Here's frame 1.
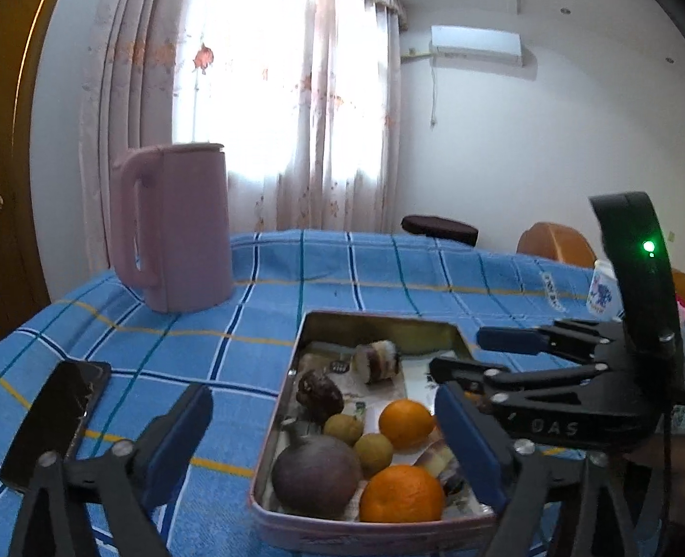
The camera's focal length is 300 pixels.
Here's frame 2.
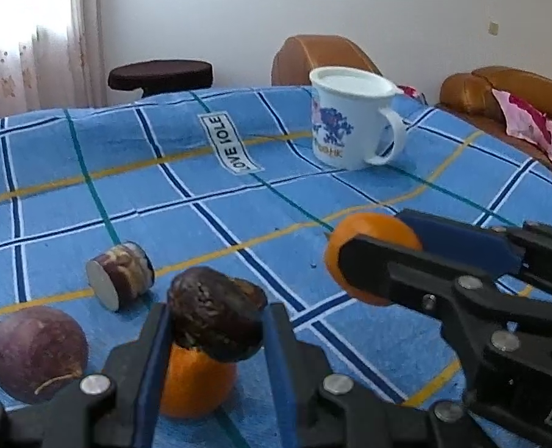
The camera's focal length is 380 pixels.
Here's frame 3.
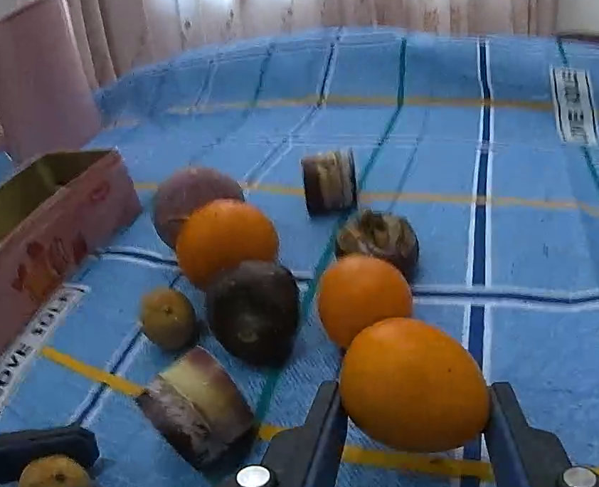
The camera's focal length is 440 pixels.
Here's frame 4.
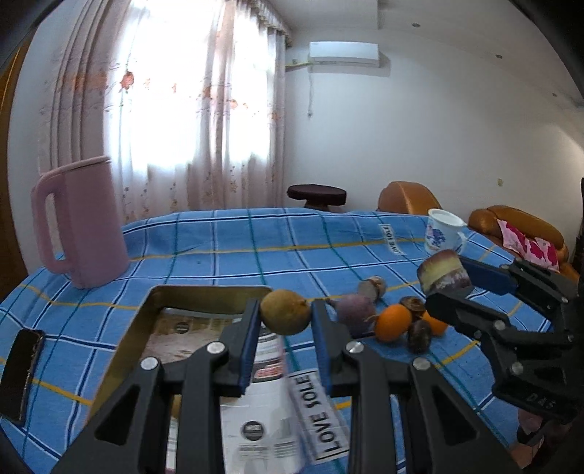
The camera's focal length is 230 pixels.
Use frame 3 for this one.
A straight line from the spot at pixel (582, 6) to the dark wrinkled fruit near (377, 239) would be 100 inches long.
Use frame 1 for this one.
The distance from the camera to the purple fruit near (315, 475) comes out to 5 inches.
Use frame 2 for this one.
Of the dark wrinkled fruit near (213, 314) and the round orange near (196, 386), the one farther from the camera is the round orange.
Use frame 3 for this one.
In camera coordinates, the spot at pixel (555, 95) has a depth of 12 inches.
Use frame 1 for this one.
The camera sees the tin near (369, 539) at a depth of 4 inches.
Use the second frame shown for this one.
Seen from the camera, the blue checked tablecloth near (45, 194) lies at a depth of 12 inches.
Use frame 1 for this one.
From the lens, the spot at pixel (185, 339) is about 11 inches away.
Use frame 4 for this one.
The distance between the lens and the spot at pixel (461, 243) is 15 inches.
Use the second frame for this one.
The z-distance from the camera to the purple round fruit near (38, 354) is 5 inches.
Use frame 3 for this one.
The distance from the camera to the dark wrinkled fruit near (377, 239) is 7 inches.
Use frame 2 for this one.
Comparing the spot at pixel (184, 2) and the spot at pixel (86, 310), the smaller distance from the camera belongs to the spot at pixel (86, 310).
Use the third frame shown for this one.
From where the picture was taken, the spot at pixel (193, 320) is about 7 inches away.
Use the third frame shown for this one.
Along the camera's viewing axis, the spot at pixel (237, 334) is 7 inches out.
